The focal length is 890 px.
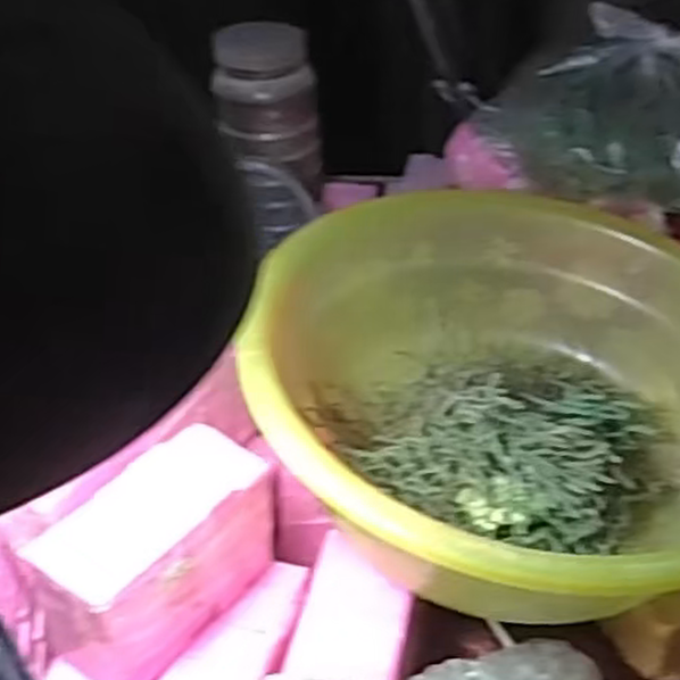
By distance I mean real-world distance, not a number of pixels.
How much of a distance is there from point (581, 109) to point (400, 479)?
271 millimetres

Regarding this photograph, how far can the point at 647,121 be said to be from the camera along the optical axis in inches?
20.84

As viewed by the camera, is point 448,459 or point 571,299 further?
point 571,299

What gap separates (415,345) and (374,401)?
0.053 metres

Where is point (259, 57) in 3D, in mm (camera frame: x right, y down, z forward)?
(-62, -220, 722)

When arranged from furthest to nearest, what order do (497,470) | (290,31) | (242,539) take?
(290,31)
(497,470)
(242,539)

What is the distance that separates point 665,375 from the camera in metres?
0.494

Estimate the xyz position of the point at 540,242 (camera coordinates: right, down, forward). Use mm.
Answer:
(117, -56, 518)

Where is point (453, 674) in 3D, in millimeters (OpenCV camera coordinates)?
(49, 146, 378)

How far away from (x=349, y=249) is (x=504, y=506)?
162mm

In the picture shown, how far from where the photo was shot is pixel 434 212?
0.507 meters

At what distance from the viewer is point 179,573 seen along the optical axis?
1.169 ft

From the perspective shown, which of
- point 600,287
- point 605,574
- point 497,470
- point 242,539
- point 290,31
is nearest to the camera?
point 605,574

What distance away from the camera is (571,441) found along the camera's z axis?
41.4 centimetres

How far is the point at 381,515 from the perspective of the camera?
331 mm

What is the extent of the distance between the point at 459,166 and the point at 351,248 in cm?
19.4

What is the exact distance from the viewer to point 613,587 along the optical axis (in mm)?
317

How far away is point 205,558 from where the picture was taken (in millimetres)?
368

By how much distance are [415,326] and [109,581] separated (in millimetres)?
251

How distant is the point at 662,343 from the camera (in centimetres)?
49.4

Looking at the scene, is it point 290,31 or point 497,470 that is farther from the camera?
point 290,31

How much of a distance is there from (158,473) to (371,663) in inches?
4.78

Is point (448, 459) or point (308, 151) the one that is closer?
point (448, 459)
